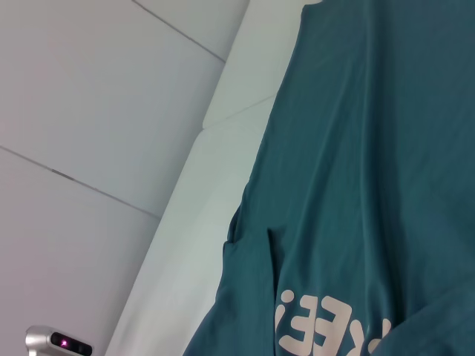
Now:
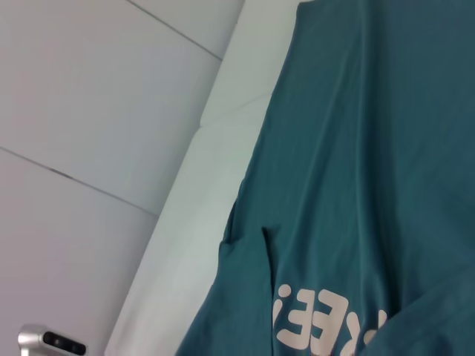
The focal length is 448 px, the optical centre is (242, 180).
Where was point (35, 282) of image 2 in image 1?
[37, 282]
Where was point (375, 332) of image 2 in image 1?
[379, 341]
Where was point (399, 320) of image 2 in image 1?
[403, 330]
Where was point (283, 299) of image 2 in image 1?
[285, 304]
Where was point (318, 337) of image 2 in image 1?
[321, 344]
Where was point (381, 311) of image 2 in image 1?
[385, 319]
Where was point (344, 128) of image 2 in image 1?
[348, 132]
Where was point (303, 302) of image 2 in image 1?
[306, 309]
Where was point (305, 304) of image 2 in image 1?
[308, 310]
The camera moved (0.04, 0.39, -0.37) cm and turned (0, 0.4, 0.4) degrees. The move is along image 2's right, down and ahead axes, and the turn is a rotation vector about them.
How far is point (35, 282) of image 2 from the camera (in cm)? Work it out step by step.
Same point in image 1: (37, 282)
Lens distortion: small
Corrected for the turn = (37, 282) rotated by (0, -0.4, -0.4) degrees = (34, 284)
Disparity in y = 284 - 282 = 2 px, too small to triangulate
Depth by eye ≈ 91.6 cm
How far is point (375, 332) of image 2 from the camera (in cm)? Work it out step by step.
Same point in image 1: (379, 341)
Lens distortion: small
Corrected for the turn = (379, 341) rotated by (0, -0.4, -0.4) degrees = (377, 340)
Disparity in y = 340 - 332 = 8 px, too small to triangulate
Depth by eye ≈ 32.0 cm
